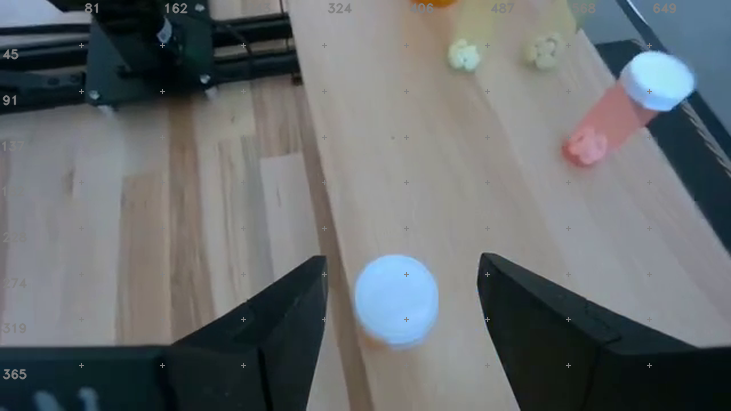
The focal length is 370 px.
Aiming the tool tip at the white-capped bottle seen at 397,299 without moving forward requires zero centimetres to the left and one centimetre down.
